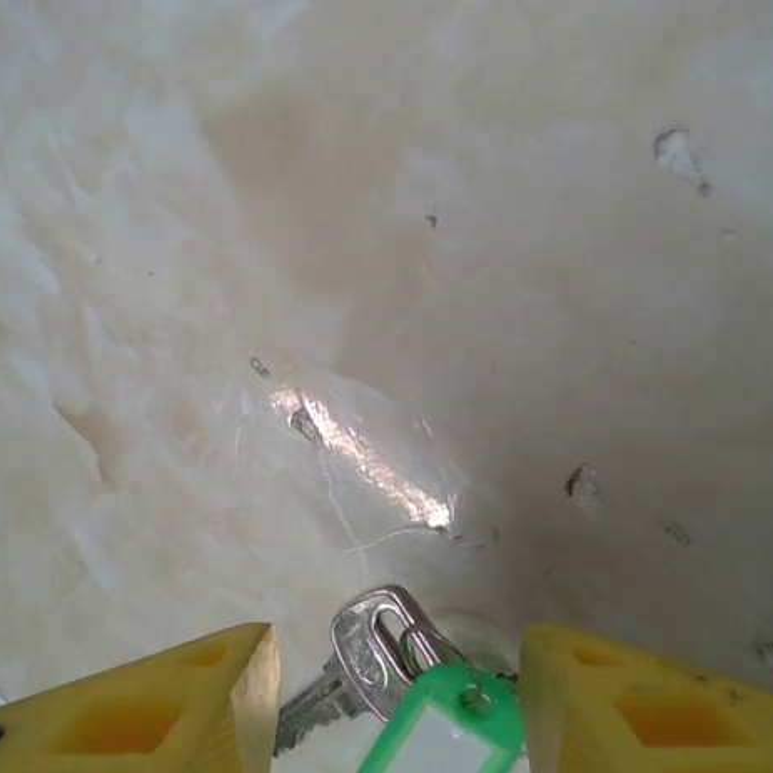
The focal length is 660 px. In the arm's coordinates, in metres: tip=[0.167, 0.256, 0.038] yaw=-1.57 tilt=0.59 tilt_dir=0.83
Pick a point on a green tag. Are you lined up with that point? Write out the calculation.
Green tag: at (429, 753)
Spot straight below the gripper: (469, 592)
Error right in the picture: about -0.007 m
Error up in the picture: about -0.033 m
Picture right, in the arm's axes = (cos(yaw), sin(yaw)) = (cos(-1.57), sin(-1.57)) = (0.001, -1.000)
Picture up, in the arm's axes = (-sin(yaw), cos(yaw)) = (1.000, 0.001)
Move = error right * picture right + error up * picture up = -0.007 * (0.001, -1.000) + (-0.033) * (1.000, 0.001) = (-0.033, 0.007) m
Goal = tip + move = (0.167, 0.256) + (-0.033, 0.007) = (0.134, 0.263) m
Distance to move = sqrt((-0.033)^2 + 0.007^2) = 0.034 m
Lined up (within 0.02 m)? 0.034 >= 0.02, so no
